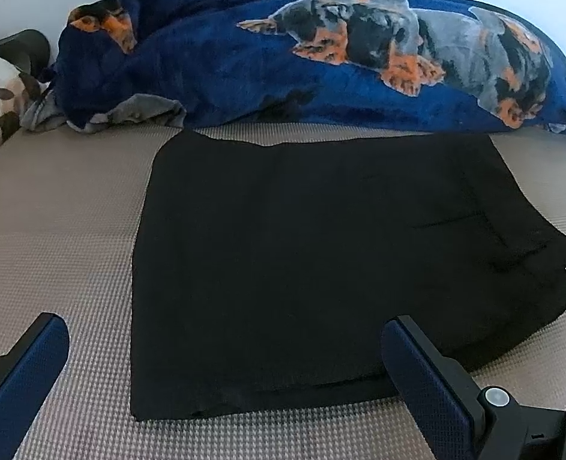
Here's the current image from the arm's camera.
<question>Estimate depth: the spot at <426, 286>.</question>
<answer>22cm</answer>
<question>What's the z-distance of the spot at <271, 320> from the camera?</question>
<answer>20cm</answer>
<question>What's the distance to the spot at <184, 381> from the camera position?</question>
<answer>17cm</answer>
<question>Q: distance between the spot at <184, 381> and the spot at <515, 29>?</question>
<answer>57cm</answer>
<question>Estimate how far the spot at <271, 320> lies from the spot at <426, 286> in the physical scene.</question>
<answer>10cm</answer>
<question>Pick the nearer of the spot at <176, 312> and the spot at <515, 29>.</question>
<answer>the spot at <176, 312></answer>
